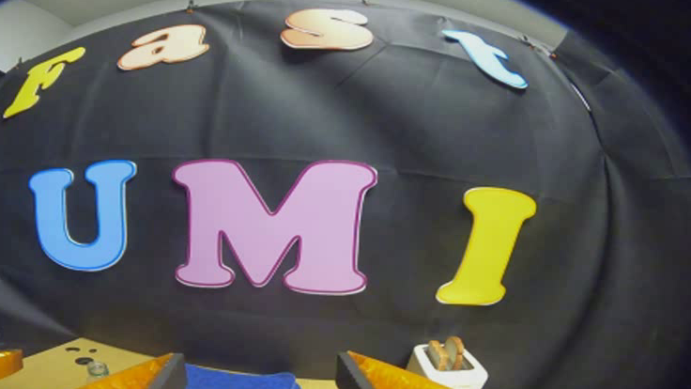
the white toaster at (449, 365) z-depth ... 502 mm
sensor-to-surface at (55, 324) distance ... 435 mm
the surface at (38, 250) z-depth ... 433 mm
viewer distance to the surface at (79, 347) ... 497 mm
